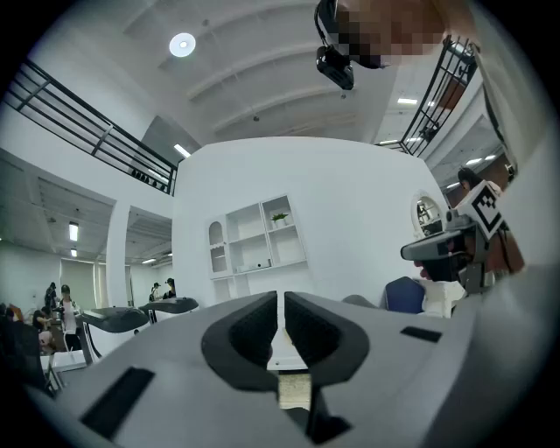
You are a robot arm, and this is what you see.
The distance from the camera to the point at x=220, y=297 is 128 cm.
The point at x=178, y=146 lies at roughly 351 cm from the camera.
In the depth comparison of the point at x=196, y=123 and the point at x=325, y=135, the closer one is the point at x=196, y=123.
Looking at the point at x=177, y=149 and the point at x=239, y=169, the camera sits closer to the point at x=239, y=169.
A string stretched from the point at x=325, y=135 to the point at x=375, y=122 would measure 225 cm.
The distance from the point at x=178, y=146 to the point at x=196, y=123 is 103 cm.
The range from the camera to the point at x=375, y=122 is 337 cm.
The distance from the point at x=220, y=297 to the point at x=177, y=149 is 510 cm.
